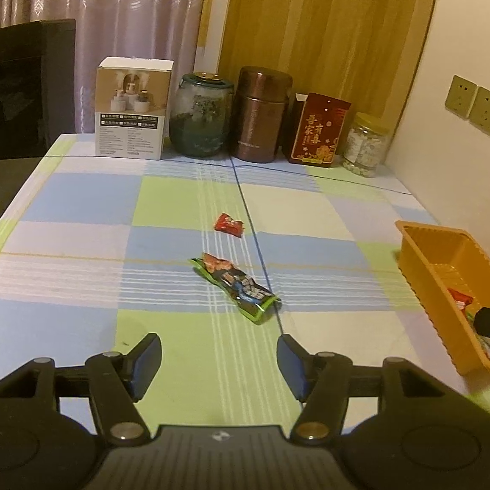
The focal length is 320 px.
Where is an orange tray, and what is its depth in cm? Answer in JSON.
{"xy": [439, 257], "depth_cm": 46.7}
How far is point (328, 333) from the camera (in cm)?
34.1
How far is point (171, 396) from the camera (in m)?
0.261
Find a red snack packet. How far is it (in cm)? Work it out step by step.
Location: (227, 225)
Edges: (217, 220), (243, 229)
Size in the image = √((243 − 217)² + (229 − 220)²) = 28 px
Actual size ≈ 3.9 cm
Depth = focal length × actual size / size in the image = 320 × 3.9 / 28 = 44.6 cm
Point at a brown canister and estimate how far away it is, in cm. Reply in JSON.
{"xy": [262, 93], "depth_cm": 55.0}
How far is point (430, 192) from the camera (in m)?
0.621
